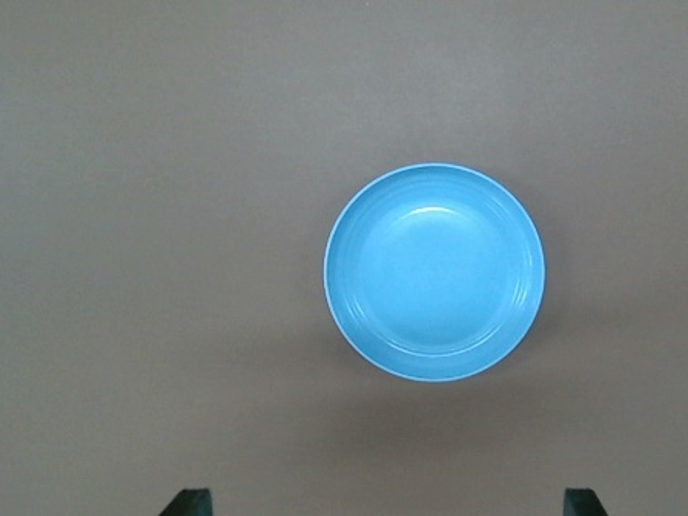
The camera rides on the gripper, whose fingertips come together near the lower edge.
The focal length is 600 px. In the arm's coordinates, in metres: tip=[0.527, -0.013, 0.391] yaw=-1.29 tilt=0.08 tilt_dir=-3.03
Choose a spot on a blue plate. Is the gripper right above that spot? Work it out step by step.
Blue plate: at (433, 272)
Going straight down, the gripper lands at: (422, 272)
Offset right in the image ~ 0.011 m
Offset up in the image ~ 0.000 m
Image right, in the arm's axes = (cos(yaw), sin(yaw)) = (cos(-1.29), sin(-1.29)) = (0.277, -0.961)
Image up, in the arm's axes = (-sin(yaw), cos(yaw)) = (0.961, 0.277)
Move = offset right * image right + offset up * image up = 0.011 * (0.277, -0.961) + 0.000 * (0.961, 0.277) = (0.003, -0.011) m
New position = tip + move = (0.527, -0.013) + (0.003, -0.011) = (0.530, -0.024) m
Distance to move = sqrt(0.003**2 + (-0.011)**2) = 0.011 m
Lined up (within 0.02 m)? 0.011 < 0.02, so yes
